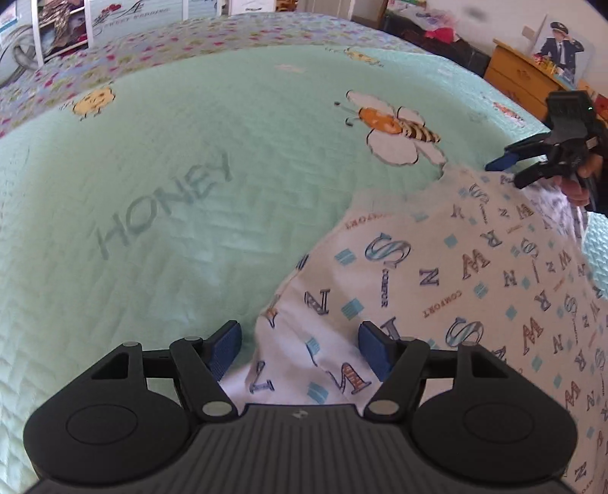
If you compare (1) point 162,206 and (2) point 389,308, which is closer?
(2) point 389,308

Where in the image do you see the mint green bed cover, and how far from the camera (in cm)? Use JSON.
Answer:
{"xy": [170, 189], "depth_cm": 20.8}

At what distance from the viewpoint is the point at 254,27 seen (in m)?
0.689

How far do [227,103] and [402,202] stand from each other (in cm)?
23.9

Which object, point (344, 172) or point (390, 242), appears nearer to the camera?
point (390, 242)

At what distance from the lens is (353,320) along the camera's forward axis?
0.524 ft

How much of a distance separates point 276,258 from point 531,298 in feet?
0.728

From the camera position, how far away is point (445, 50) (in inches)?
47.79

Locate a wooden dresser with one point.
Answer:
(520, 80)

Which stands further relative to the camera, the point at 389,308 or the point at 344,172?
the point at 344,172

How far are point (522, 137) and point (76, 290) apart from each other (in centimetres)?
78.3

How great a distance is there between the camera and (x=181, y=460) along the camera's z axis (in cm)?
4.1

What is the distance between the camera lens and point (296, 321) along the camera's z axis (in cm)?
15.4

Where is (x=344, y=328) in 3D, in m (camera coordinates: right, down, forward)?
(0.026, 0.041, 0.156)

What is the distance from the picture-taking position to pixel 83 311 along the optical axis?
139mm

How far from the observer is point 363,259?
0.185 meters

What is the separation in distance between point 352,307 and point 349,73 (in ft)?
1.533

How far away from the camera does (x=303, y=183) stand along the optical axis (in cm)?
22.7

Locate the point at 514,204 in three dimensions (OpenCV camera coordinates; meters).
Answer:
(0.259, -0.063, 0.263)
